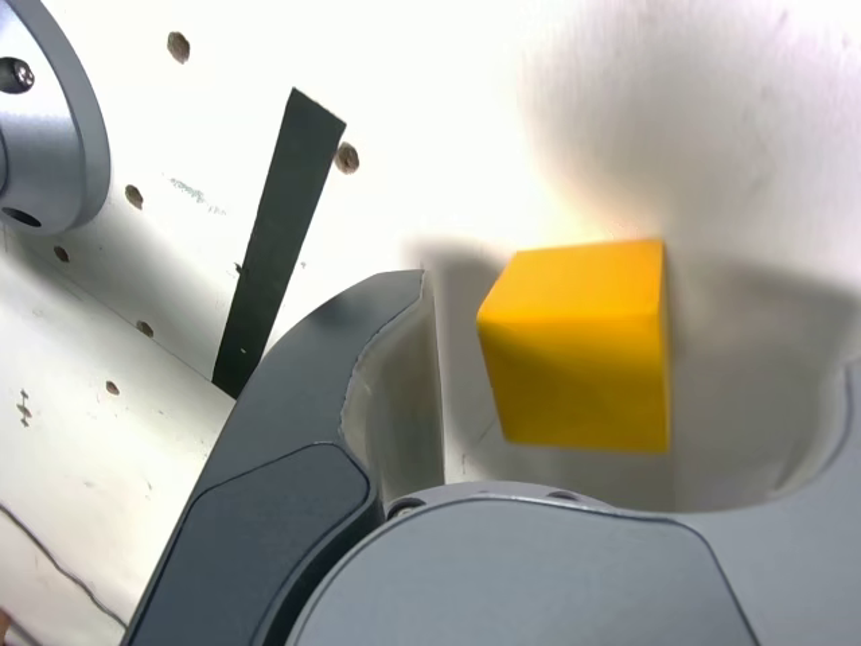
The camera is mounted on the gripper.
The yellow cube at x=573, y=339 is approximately 4.0 cm in width.
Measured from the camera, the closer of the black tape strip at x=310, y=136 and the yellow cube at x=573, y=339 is the yellow cube.
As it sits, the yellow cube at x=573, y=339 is 4.1 cm tall.
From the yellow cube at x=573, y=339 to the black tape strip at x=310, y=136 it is 10.3 cm.
